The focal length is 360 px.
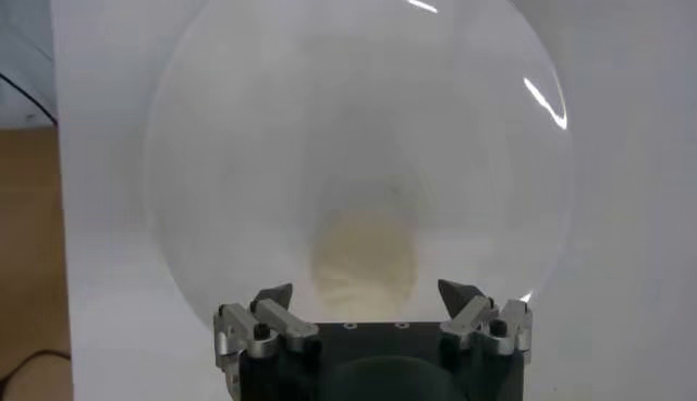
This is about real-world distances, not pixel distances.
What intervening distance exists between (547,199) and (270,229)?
0.222 m

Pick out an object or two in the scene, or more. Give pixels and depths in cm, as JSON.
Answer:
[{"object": "bun", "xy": [365, 259], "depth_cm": 27.6}]

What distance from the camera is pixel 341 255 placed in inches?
10.70

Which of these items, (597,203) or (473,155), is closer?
(473,155)

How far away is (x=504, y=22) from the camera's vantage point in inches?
10.13

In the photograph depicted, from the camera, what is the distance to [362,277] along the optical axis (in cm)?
27.6

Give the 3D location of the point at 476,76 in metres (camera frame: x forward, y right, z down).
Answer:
(0.271, 0.095, -0.099)

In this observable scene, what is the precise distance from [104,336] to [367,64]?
26.5 centimetres

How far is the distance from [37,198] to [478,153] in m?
1.075

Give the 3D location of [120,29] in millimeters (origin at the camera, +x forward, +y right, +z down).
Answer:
(228, -149, -114)

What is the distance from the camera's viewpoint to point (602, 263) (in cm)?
33.4

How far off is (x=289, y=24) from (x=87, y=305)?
0.233 m

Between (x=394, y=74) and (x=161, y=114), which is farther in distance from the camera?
(x=394, y=74)

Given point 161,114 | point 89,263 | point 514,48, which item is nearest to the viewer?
point 161,114

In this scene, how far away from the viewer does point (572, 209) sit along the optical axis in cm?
31.9

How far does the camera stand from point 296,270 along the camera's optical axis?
0.266m

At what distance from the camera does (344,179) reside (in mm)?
266

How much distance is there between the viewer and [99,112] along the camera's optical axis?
9.09 inches
